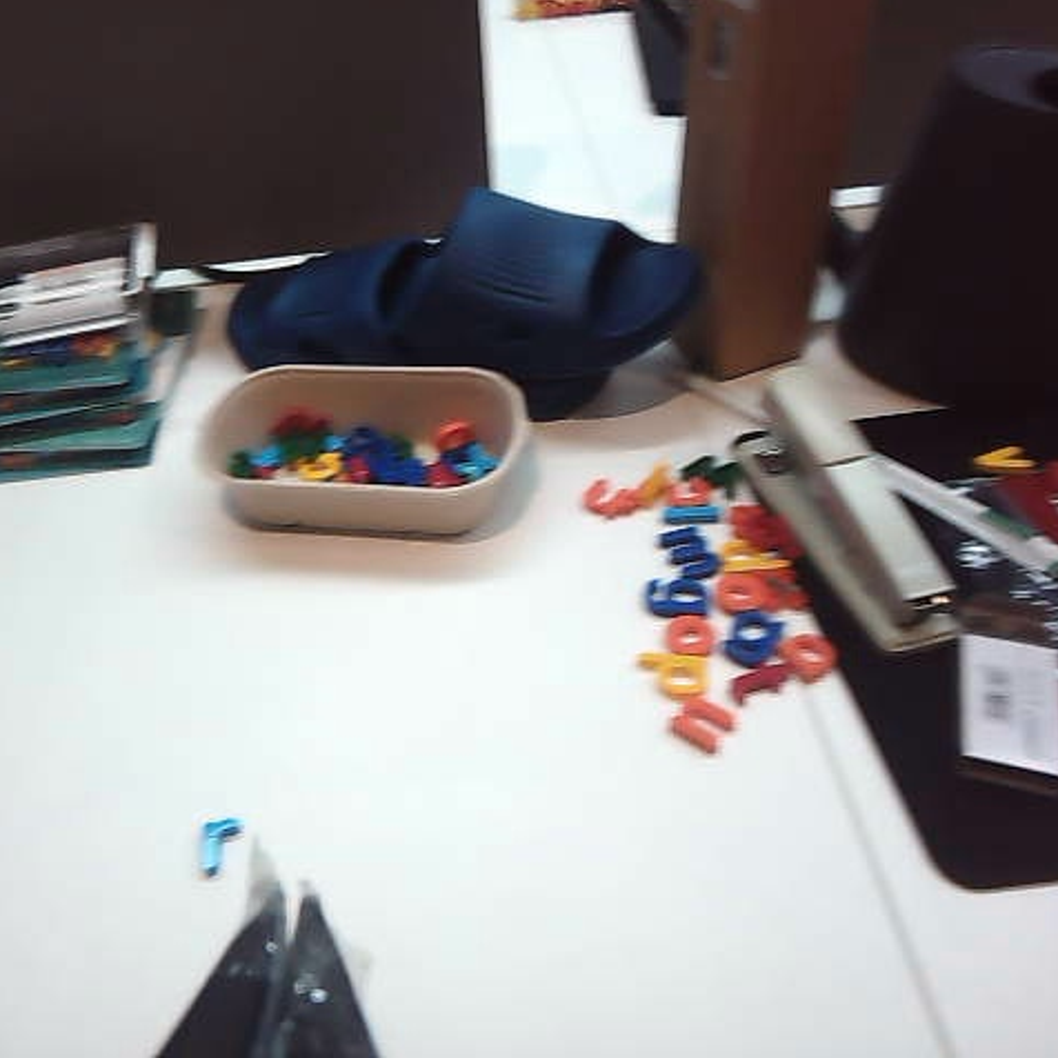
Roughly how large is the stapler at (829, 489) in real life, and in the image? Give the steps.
Physical size ≈ 14.6 cm
Edge pixels: (765, 408), (947, 638)
Size in the image = √((947 - 765)² + (638 - 408)²) = 293 px
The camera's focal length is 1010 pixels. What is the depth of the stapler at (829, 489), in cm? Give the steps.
Distance = focal length × physical size / size in the image = 1010 × 14.6 / 293 = 50.3 cm
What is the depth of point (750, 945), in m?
0.390
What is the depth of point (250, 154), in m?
0.725
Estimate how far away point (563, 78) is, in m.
1.028
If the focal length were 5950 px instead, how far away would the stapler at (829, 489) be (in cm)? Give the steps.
Distance = focal length × physical size / size in the image = 5950 × 14.6 / 293 = 296.5 cm
